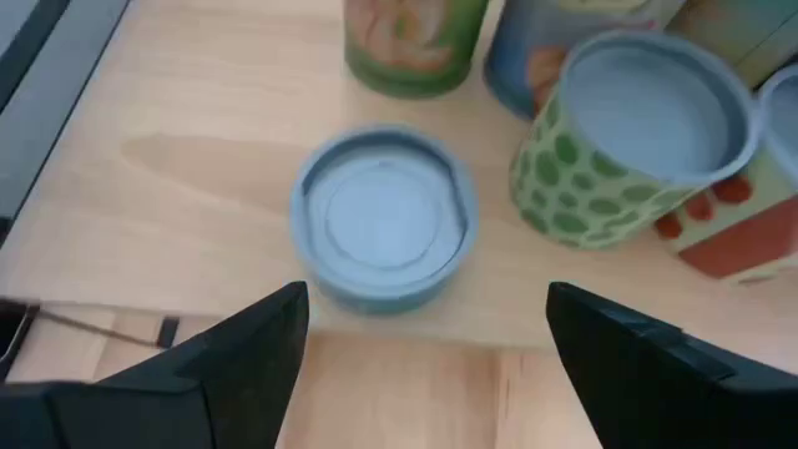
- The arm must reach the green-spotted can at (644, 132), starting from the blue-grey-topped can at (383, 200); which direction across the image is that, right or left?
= right
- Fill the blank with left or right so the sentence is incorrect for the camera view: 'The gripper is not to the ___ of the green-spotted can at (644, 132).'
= left
